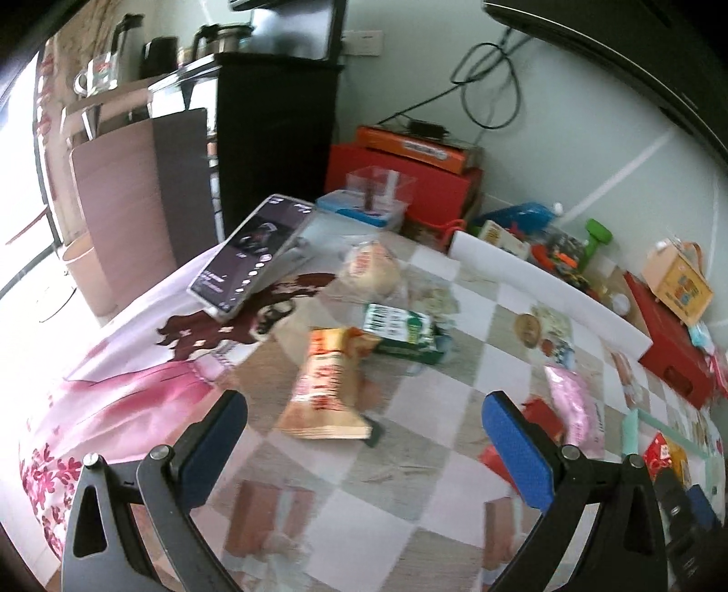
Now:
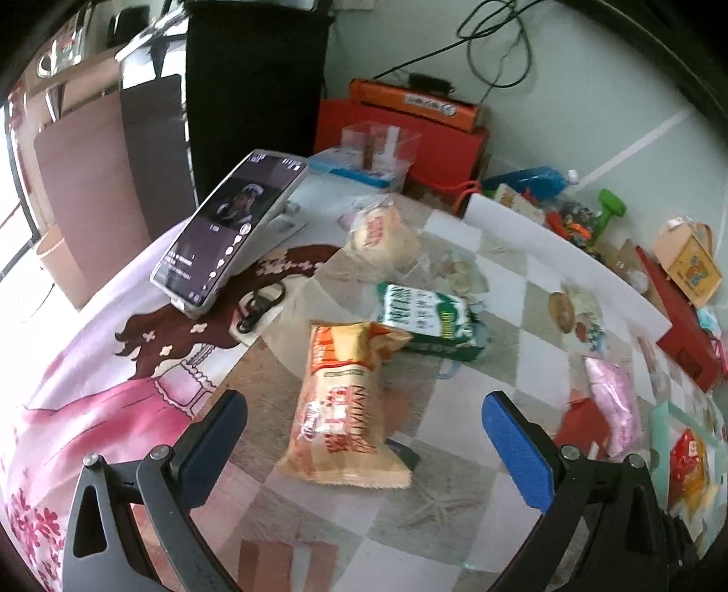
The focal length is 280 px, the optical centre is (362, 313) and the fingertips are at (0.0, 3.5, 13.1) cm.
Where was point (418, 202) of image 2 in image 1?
[410, 239]
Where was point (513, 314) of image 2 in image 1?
[479, 331]
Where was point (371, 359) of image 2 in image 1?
[350, 352]
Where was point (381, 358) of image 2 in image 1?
[359, 354]
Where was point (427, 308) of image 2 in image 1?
[399, 321]
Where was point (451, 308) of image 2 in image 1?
[418, 322]
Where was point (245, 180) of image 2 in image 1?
[263, 218]
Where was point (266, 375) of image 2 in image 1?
[275, 362]
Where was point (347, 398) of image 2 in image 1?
[329, 373]
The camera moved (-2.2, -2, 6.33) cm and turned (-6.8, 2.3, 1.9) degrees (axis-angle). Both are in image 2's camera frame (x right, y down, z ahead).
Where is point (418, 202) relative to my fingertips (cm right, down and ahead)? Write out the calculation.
Same point in image 1: (410, 239)
Lens distortion: too large to triangulate
Depth: about 31.1 cm
Right of the camera: about 6.7 cm
Down from the camera: about -13.2 cm
From the fingertips = (right, down, depth) - fingertips = (6.7, -13.2, 31.1) - (0.0, 3.5, 13.1) = (6.7, -16.7, 18.0) cm
Between the fingers? no
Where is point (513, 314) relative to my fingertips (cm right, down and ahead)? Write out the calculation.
Same point in image 1: (479, 331)
Lens distortion: too large to triangulate
Depth: about 23.3 cm
Right of the camera: about 14.0 cm
Down from the camera: about 0.1 cm
From the fingertips = (right, down, depth) - fingertips = (14.0, 0.1, 23.3) - (0.0, 3.5, 13.1) = (14.0, -3.4, 10.2) cm
Between the fingers? no
